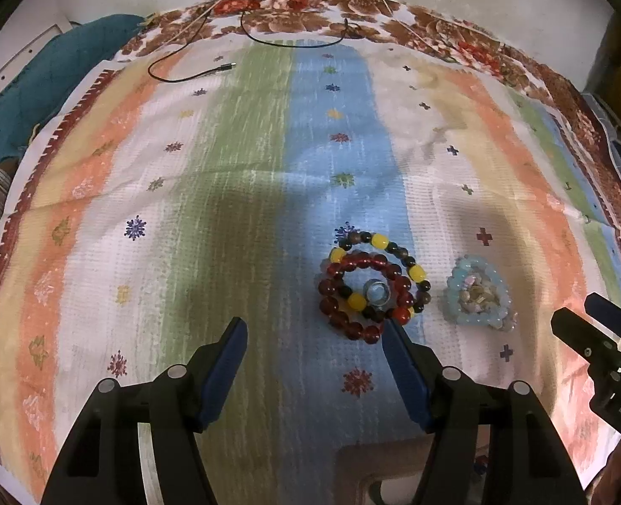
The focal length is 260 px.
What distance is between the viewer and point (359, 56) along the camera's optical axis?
366 millimetres

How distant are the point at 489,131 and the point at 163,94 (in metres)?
0.503

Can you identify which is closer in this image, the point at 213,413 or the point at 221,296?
the point at 213,413

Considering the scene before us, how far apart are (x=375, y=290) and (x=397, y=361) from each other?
4.06 inches

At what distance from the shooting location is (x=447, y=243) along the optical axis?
0.212 metres

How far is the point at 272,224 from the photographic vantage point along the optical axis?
0.211 m

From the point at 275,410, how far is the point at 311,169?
206 mm

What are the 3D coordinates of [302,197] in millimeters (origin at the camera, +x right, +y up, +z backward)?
(-7, 48, -224)

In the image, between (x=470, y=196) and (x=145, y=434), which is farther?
(x=470, y=196)

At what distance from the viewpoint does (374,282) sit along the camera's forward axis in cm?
19.6

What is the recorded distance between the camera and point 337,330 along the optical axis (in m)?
0.179

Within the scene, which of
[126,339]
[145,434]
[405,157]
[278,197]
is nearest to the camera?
[145,434]

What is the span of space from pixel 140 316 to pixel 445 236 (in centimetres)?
26.7

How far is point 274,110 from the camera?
27.7 centimetres

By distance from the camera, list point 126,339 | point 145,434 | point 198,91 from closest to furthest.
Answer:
1. point 145,434
2. point 126,339
3. point 198,91

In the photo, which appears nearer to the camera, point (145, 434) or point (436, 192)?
point (145, 434)

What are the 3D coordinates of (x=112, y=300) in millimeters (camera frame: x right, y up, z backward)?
(-164, -39, -167)

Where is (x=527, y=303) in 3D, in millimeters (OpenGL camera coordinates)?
(218, -50, -190)

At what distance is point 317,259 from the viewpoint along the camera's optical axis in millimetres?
201

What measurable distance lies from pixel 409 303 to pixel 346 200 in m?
0.103

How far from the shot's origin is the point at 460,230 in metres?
0.218

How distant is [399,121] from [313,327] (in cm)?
26.9

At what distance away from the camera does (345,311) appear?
0.185 meters
